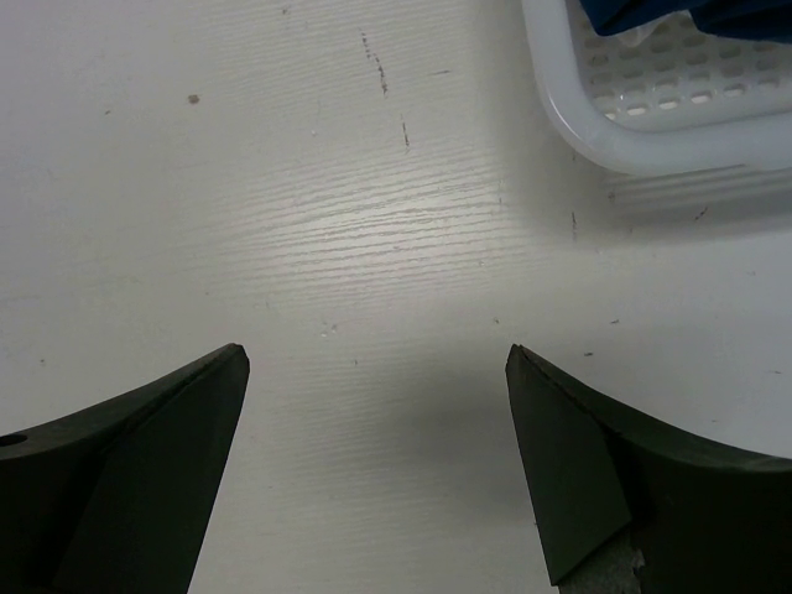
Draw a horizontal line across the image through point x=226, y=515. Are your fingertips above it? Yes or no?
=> yes
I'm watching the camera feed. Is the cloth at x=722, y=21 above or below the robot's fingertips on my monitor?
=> above
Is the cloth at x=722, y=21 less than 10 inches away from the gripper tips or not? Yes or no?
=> yes
